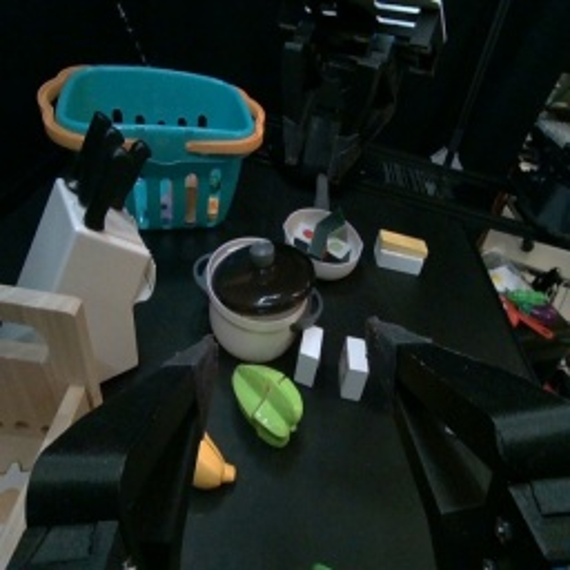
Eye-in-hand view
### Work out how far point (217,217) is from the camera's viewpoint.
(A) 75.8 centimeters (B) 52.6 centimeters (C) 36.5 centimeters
B

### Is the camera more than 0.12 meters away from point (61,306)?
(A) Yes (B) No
A

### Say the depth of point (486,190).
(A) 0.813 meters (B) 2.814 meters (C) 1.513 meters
A

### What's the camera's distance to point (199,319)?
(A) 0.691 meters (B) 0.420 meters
B

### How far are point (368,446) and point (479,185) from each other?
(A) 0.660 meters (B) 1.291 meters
A

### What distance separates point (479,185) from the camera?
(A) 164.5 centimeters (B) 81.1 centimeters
B

